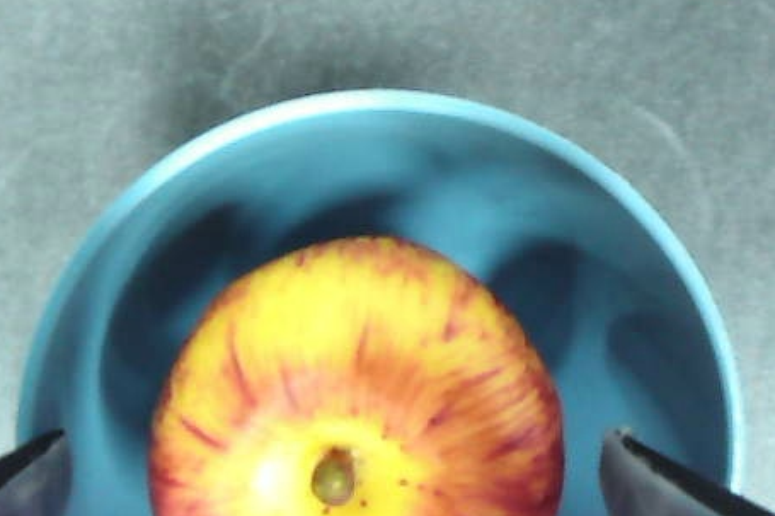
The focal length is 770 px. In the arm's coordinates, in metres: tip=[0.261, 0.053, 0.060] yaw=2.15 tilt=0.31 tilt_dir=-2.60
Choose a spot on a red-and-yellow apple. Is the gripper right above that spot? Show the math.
Red-and-yellow apple: at (358, 477)
Where the gripper would land: (345, 450)
Error right in the image ≈ 0.001 m
Error up in the image ≈ -0.002 m
Image right, in the arm's axes = (cos(yaw), sin(yaw)) = (cos(2.15), sin(2.15)) = (-0.547, 0.837)
Image up, in the arm's axes = (-sin(yaw), cos(yaw)) = (-0.837, -0.547)
Move = error right · image right + error up · image up = 0.001 · (-0.547, 0.837) + (-0.002) · (-0.837, -0.547) = (0.001, 0.002) m
Goal = tip + move = (0.261, 0.053) + (0.001, 0.002) = (0.262, 0.055) m
Distance to move = √(0.001² + 0.002²) = 0.002 m
Lined up (within 0.02 m)? 0.002 < 0.02, so yes
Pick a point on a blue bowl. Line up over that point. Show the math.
Blue bowl: at (605, 324)
Where the gripper would land: (345, 450)
Error right in the image ≈ 0.053 m
Error up in the image ≈ 0.020 m
Image right, in the arm's axes = (cos(yaw), sin(yaw)) = (cos(2.15), sin(2.15)) = (-0.547, 0.837)
Image up, in the arm's axes = (-sin(yaw), cos(yaw)) = (-0.837, -0.547)
Move = error right · image right + error up · image up = 0.053 · (-0.547, 0.837) + 0.020 · (-0.837, -0.547) = (-0.046, 0.033) m
Goal = tip + move = (0.261, 0.053) + (-0.046, 0.033) = (0.215, 0.086) m
Distance to move = √((-0.046)² + 0.033²) = 0.057 m
Lined up already (within 0.02 m)? 0.057 ≥ 0.02, so no
